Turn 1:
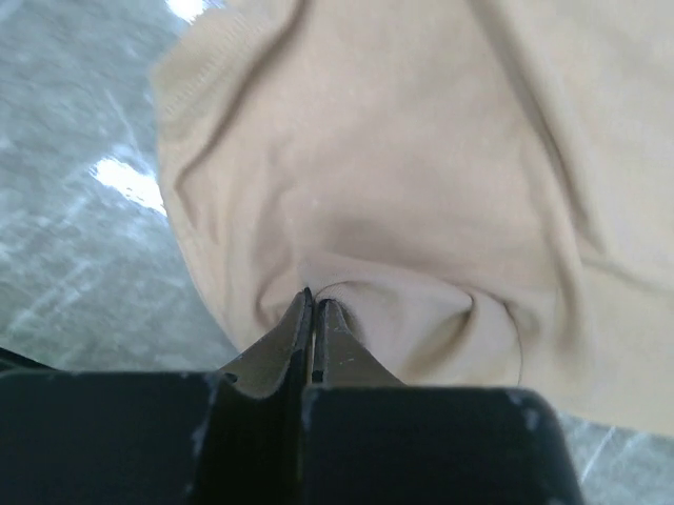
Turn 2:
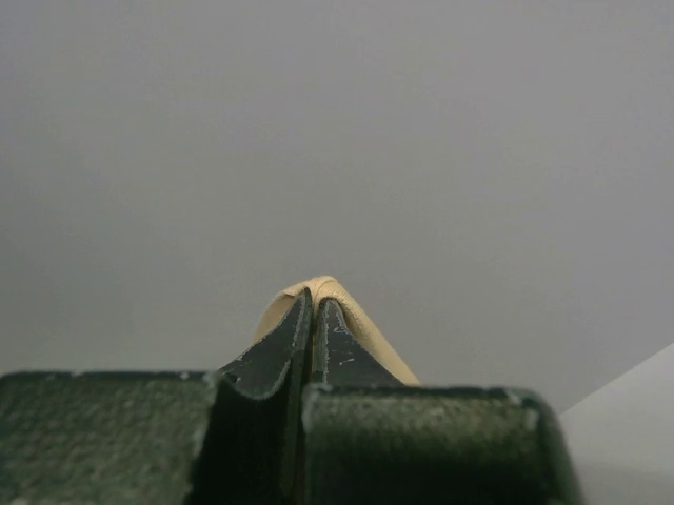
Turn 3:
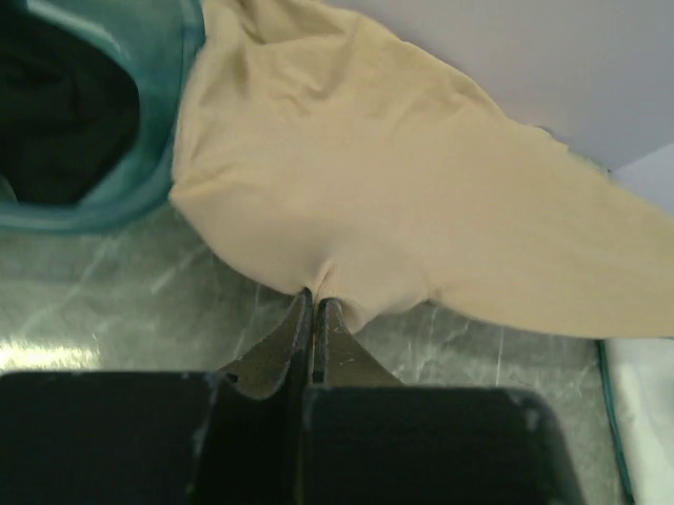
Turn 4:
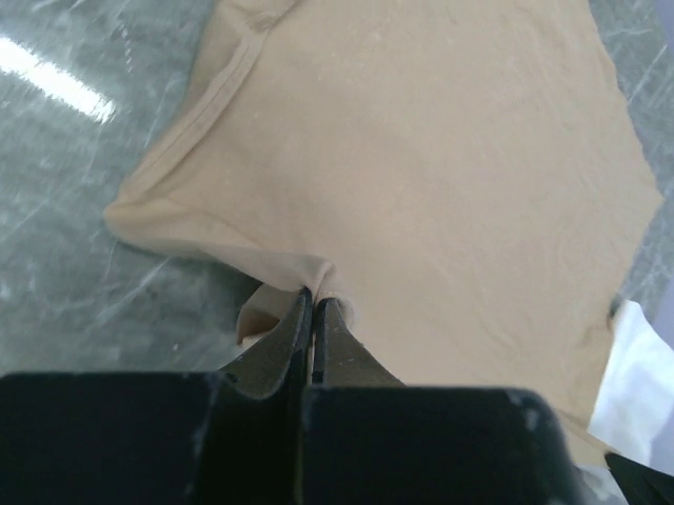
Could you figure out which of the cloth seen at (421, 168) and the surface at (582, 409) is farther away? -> The surface at (582, 409) is further away.
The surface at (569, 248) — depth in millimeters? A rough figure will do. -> Close to 505 mm.
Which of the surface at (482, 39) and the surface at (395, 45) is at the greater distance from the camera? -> The surface at (482, 39) is the farther one.
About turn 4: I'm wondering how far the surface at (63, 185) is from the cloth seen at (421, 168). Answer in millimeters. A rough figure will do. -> 256 mm
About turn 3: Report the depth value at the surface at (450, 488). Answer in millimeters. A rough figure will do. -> 29 mm from the camera.
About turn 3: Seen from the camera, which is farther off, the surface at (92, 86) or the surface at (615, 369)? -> The surface at (615, 369) is further away.
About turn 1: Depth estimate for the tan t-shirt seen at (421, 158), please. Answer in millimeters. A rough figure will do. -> Estimated at 212 mm.
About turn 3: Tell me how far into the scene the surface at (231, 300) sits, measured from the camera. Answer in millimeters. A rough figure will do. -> I'd say 340 mm.
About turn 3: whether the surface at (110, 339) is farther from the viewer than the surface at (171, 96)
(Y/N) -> N.
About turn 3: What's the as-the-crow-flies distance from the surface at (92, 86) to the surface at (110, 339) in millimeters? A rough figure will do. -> Looks like 190 mm.
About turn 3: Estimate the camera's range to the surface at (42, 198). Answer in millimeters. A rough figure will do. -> The surface at (42, 198) sits about 278 mm away.
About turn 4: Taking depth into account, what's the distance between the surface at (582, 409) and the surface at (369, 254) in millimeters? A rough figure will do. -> Best guess: 425 mm.
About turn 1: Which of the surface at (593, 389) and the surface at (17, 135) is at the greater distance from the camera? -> The surface at (593, 389) is deeper.
